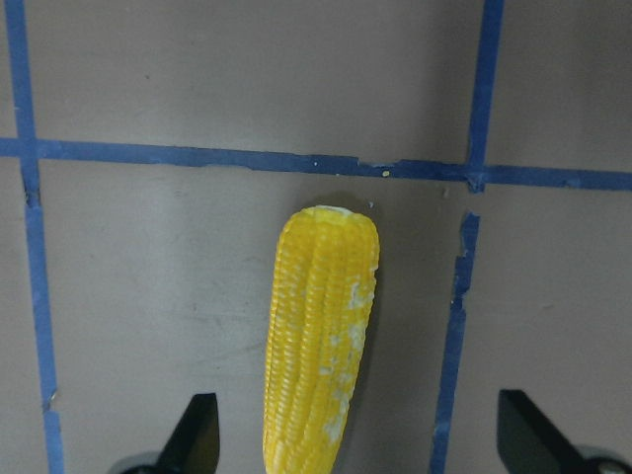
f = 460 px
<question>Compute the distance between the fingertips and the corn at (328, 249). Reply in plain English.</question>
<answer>From the fingertips, the distance to the corn at (328, 249) comes to 0.080 m.</answer>
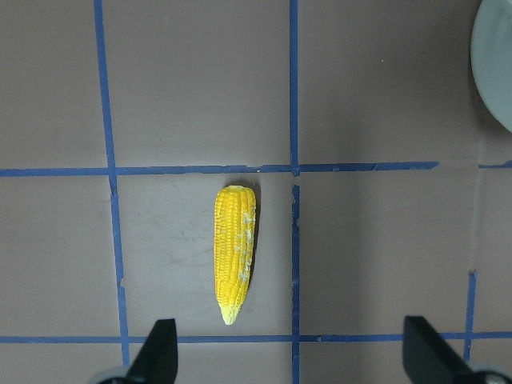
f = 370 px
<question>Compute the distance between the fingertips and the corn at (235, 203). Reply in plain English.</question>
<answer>From the fingertips, the distance to the corn at (235, 203) comes to 0.292 m.</answer>
